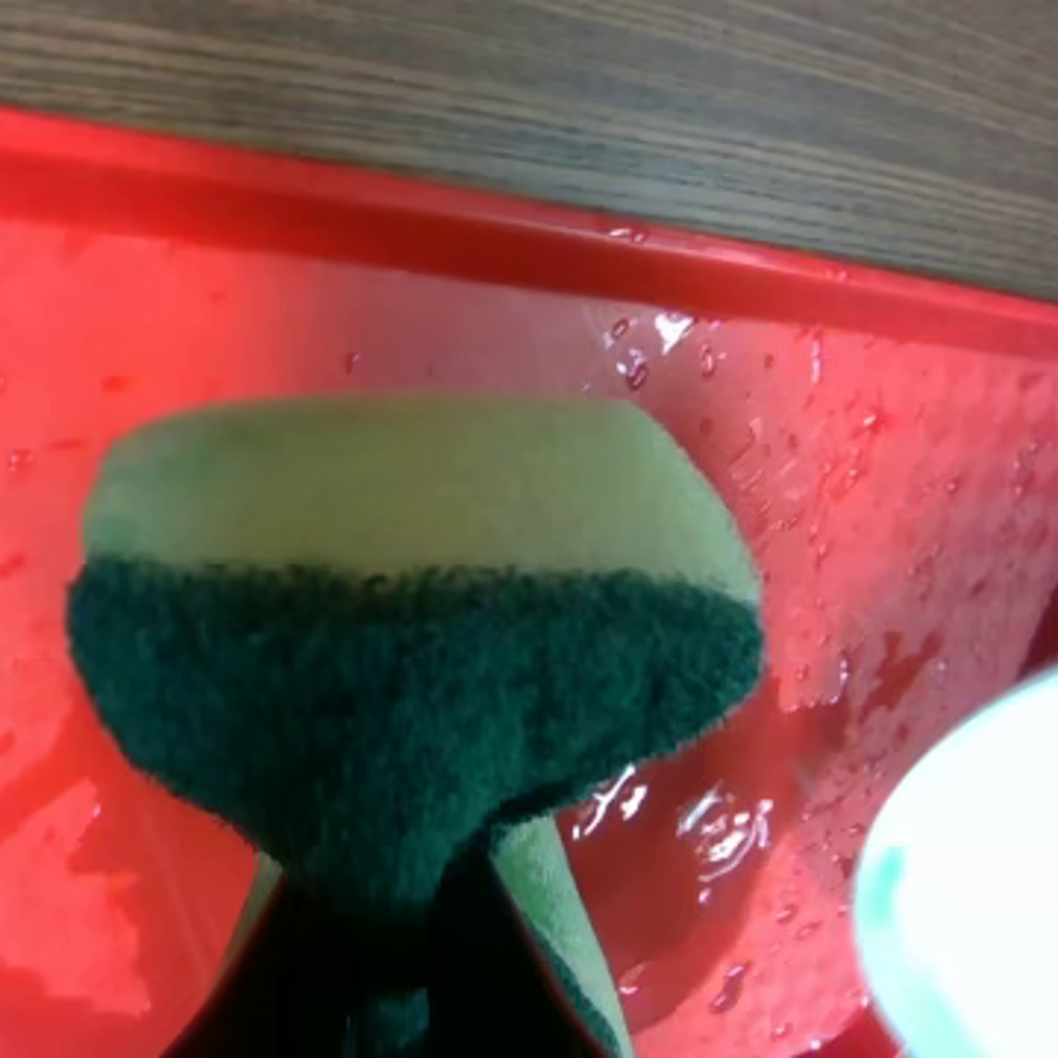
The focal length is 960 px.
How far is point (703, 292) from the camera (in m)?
0.208
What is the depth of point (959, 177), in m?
0.238
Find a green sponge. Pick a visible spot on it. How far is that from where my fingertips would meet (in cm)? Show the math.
Where the fingertips would meet: pixel (386, 869), depth: about 9.5 cm
Green sponge: pixel (415, 592), depth: about 7.0 cm
Ahead = object depth - fingertip depth = 7.0 - 9.5 = -2.5 cm
Right of the fingertips: about 0.2 cm
Down from the fingertips: about -2.9 cm
Distance = sqrt(ahead^2 + right^2 + down^2) = sqrt((-2.5)^2 + 0.2^2 + (-2.9)^2) = 3.8 cm
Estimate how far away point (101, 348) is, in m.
0.159
